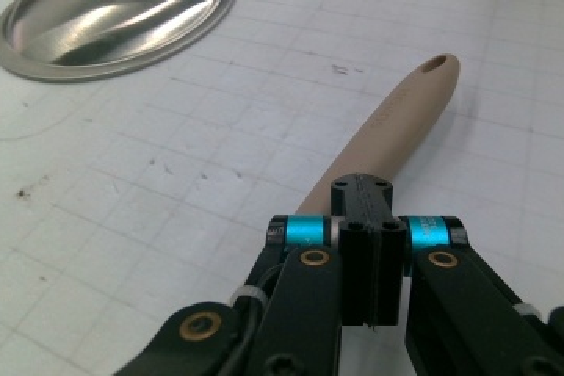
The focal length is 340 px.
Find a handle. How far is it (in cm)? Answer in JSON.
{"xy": [376, 152], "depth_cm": 10.9}
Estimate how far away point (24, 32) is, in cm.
19.5
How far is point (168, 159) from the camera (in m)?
0.143
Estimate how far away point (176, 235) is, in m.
0.123
